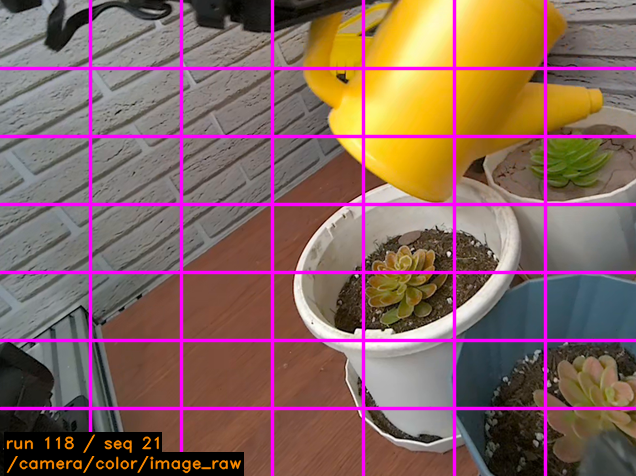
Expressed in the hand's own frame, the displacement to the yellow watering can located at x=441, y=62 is 3.2cm to the right, 5.1cm up and 17.2cm forward.
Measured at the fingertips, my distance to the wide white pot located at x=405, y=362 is 19.0cm.
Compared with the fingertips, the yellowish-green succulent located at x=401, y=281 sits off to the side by 1.8cm to the right.
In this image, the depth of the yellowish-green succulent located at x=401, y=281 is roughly 33.8cm.
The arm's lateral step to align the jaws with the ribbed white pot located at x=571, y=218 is 14.7cm to the right.
